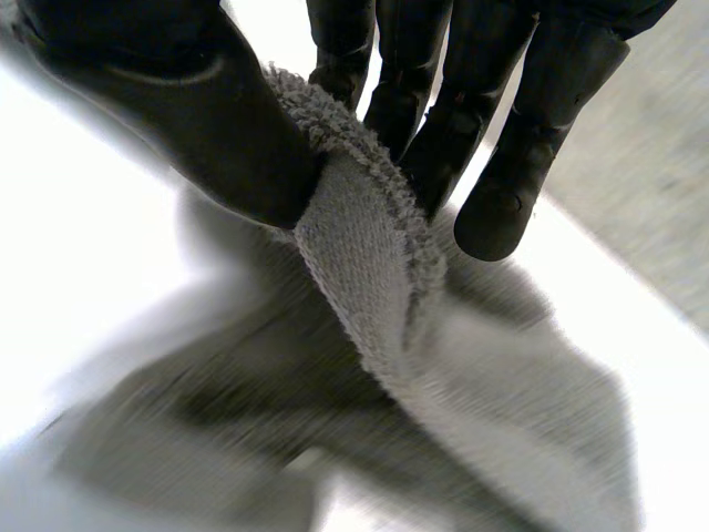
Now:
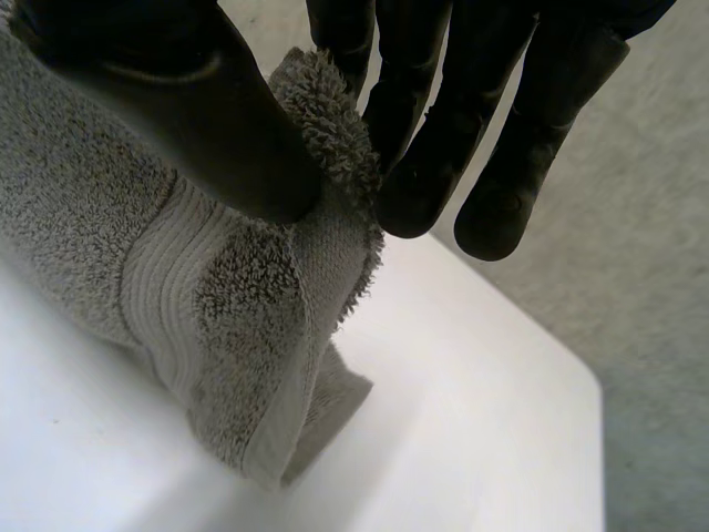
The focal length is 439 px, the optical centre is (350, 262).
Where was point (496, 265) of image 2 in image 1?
[622, 231]
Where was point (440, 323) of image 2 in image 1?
[573, 293]
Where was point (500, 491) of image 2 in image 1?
out of view
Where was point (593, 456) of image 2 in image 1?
out of view
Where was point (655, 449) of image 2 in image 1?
out of view
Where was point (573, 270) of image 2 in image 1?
out of view
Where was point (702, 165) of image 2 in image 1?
out of view
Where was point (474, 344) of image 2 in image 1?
[617, 325]
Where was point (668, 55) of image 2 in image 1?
out of view
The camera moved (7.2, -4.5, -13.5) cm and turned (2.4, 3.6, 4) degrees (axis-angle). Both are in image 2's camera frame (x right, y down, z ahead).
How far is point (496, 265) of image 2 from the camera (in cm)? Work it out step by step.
In image 1: (622, 231)
Lens distortion: small
Without the rotation = (622, 231) rotated by (-2.4, -3.6, -4) degrees = (582, 233)
Disparity in x = 582 − 496 = 86 px
Pixels from centre = 582 − 350 = 232 px
Depth = (focal length × move right − pixels from centre × move ahead) / disparity = (439 × 7.2 − 232 × (-13.5)) / 86 = (3160.8 − (-3132)) / 86 = 6292.8 / 86 = 73.2 cm
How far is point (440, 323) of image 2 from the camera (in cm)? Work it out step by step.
In image 1: (573, 293)
Lens distortion: small
Without the rotation = (573, 293) rotated by (-2.4, -3.6, -4) degrees = (542, 296)
Disparity in x = 542 − 440 = 102 px
Pixels from centre = 542 − 350 = 192 px
Depth = (focal length × move right − pixels from centre × move ahead) / disparity = (439 × 7.2 − 192 × (-13.5)) / 102 = (3160.8 − (-2592)) / 102 = 5752.8 / 102 = 56.4 cm
